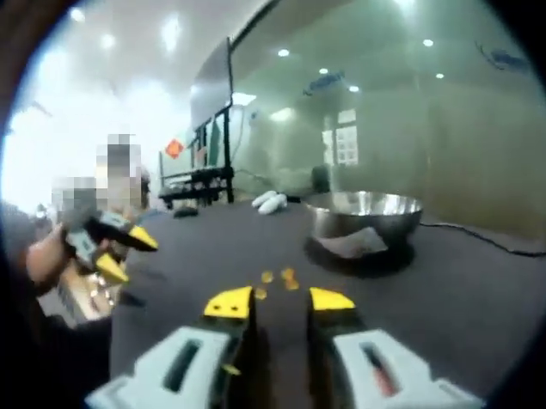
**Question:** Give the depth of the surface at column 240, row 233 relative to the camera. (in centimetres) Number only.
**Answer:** 41.8

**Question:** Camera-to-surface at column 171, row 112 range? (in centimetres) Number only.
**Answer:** 252.2

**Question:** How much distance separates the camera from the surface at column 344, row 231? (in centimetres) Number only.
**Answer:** 20.1

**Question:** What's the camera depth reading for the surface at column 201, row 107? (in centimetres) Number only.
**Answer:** 90.4

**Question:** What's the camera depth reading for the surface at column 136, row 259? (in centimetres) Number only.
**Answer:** 27.3

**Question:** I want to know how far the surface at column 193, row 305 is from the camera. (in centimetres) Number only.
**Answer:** 17.1

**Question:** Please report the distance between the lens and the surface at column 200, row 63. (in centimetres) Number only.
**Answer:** 221.7

